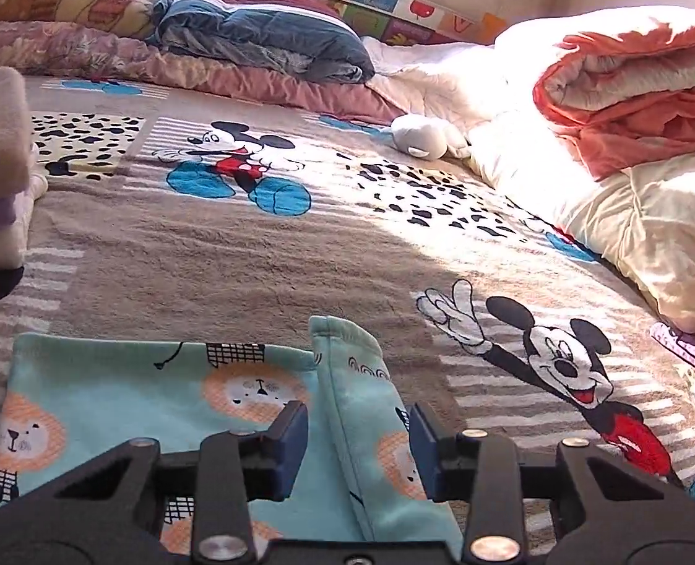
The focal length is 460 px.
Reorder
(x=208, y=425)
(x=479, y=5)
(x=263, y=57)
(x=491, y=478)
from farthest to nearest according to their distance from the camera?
(x=479, y=5), (x=263, y=57), (x=208, y=425), (x=491, y=478)

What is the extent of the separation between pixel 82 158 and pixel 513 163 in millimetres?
780

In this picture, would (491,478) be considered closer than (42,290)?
Yes

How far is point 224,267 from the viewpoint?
0.395 m

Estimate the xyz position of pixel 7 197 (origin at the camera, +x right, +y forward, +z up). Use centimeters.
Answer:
(-24.9, 26.7, 6.6)

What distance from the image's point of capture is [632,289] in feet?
2.175

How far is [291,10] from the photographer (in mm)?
1064

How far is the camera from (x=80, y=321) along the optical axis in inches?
11.33

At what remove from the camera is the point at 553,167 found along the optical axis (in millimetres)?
798

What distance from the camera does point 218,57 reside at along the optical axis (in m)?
0.991

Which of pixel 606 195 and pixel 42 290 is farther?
pixel 606 195

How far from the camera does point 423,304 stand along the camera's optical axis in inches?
17.27

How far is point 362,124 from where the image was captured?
107.8cm

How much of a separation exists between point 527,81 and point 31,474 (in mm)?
890

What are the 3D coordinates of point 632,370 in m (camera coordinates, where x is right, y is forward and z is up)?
(0.326, 0.450, -0.097)

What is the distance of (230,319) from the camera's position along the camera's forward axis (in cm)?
34.3

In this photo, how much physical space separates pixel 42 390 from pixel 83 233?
194 millimetres

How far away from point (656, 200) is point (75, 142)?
0.895 meters

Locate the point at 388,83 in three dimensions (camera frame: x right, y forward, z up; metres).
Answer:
(0.107, 1.149, 0.530)

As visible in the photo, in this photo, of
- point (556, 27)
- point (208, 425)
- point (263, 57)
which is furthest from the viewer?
point (263, 57)

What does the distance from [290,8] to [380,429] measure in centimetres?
116.5

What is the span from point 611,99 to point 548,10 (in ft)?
3.980
